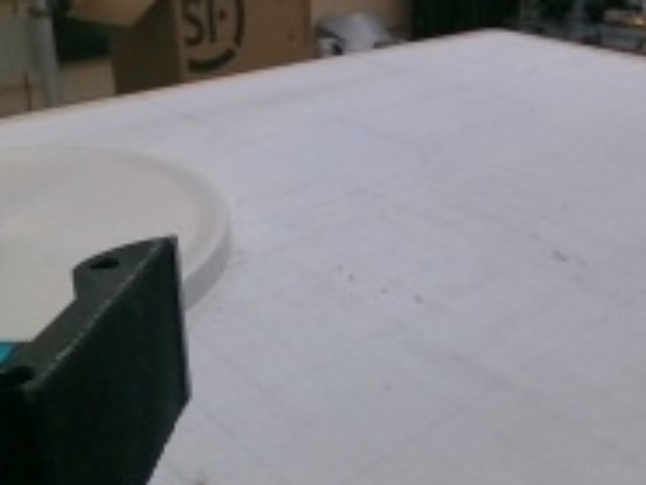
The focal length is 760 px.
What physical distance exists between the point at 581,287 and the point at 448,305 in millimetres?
58

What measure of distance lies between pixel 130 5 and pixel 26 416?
194.0 centimetres

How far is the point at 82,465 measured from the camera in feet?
0.23

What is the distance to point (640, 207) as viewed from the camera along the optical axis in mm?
373

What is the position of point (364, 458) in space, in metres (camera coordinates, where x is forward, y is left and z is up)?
(0.217, -0.012, -0.062)

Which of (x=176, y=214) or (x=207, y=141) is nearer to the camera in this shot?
(x=176, y=214)

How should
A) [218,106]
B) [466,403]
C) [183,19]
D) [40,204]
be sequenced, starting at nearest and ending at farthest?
[466,403], [40,204], [218,106], [183,19]

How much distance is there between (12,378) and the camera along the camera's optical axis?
2.66 inches

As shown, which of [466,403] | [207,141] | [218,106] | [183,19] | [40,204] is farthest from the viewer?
[183,19]

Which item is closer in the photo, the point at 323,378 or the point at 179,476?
the point at 179,476

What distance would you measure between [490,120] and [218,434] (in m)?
0.34

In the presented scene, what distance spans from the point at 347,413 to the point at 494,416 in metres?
0.04

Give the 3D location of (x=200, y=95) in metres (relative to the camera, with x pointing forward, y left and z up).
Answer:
(0.554, 0.086, 0.105)

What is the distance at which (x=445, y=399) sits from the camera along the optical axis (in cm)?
24.0

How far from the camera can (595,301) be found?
0.953ft

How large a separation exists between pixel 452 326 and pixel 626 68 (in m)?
0.45

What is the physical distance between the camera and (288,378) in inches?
9.90

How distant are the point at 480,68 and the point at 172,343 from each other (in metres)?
0.57

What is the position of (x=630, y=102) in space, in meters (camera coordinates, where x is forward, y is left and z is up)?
(0.538, -0.225, 0.102)

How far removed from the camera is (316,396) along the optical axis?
244 millimetres

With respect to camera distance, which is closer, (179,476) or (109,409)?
(109,409)

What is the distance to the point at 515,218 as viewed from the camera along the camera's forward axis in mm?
362

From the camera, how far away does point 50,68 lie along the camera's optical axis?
203.7cm
